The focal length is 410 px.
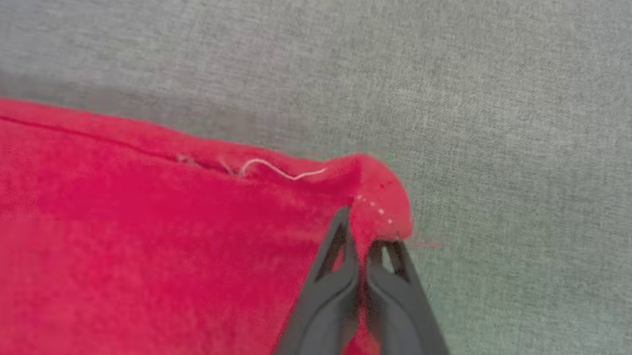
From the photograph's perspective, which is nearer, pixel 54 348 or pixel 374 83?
pixel 54 348

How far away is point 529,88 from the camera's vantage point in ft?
0.55

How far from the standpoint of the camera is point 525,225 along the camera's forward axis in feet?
0.51

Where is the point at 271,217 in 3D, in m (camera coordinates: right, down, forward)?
(-0.015, 0.013, 0.140)

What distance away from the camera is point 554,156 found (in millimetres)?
162

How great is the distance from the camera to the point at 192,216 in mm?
141

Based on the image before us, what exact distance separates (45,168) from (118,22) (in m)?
0.06

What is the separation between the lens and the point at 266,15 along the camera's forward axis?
169mm

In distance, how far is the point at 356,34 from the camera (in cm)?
16.9

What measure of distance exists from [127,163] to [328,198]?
6.8cm

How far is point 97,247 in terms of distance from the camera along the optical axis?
139 mm

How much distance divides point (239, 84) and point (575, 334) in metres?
0.16

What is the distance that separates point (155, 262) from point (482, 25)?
0.16 metres

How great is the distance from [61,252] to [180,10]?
0.10 meters

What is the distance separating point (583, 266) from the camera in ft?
0.51

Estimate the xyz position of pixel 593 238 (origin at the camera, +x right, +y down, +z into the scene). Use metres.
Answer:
(0.111, 0.025, 0.157)

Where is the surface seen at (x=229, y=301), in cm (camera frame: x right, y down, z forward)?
(-2.7, 3.9, 13.6)

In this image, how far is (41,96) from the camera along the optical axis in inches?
6.21

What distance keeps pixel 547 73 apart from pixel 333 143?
10.1 cm

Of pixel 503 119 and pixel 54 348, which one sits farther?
pixel 503 119
